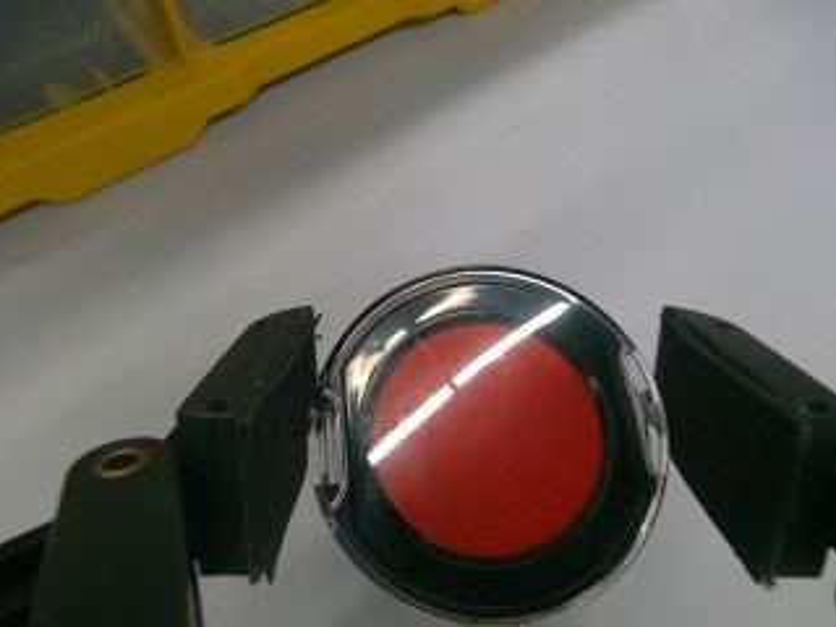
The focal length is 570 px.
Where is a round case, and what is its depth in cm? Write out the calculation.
Pixel: (487, 442)
Opposite edges: (320, 444), (664, 444)
Span in the image = 664 - 320 = 344 px
Actual span ≈ 5.0 cm
Depth = focal length * actual span / span in the image = 570 * 5.0 / 344 = 8.3 cm
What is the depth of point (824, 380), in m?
0.184
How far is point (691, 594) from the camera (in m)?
0.150
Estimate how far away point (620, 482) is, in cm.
8.2
